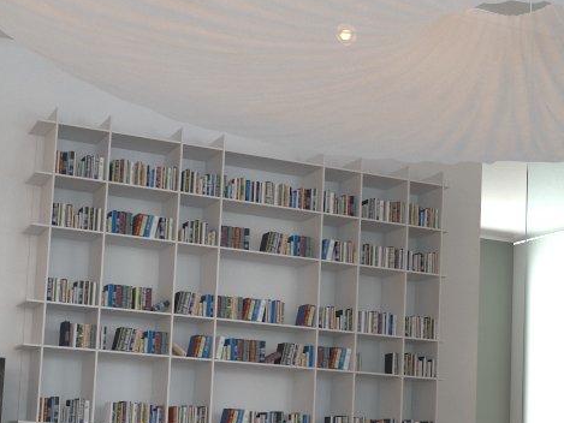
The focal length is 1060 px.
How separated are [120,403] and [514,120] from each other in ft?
11.0

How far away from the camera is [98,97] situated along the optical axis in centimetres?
498

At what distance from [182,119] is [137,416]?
3119 mm

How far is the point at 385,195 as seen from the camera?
218 inches

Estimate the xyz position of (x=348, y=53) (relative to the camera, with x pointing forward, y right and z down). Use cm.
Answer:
(126, 7, -18)

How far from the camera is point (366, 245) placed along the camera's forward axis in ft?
17.1

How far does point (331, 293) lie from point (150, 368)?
102 cm

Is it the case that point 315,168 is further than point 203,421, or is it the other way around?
point 315,168

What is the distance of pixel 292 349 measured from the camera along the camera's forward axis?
194 inches

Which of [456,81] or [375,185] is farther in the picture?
[375,185]

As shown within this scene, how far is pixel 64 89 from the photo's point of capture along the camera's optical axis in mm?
4921

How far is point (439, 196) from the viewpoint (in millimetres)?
5439

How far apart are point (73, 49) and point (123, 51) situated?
0.08 metres

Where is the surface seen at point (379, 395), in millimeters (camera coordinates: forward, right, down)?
(5293, 489, 924)

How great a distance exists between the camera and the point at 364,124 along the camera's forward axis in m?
1.49

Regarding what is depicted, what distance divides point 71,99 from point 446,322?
87.3 inches

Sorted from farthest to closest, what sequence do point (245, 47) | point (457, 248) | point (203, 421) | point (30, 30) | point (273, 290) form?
1. point (457, 248)
2. point (273, 290)
3. point (203, 421)
4. point (30, 30)
5. point (245, 47)

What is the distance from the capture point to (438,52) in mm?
1342

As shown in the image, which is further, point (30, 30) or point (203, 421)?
point (203, 421)

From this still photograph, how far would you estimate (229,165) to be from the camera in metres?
5.19

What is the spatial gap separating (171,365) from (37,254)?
31.5 inches

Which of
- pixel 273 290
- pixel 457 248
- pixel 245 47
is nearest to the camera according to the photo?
pixel 245 47

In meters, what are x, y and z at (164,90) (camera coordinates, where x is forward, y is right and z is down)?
(1.44, -0.16, -0.16)
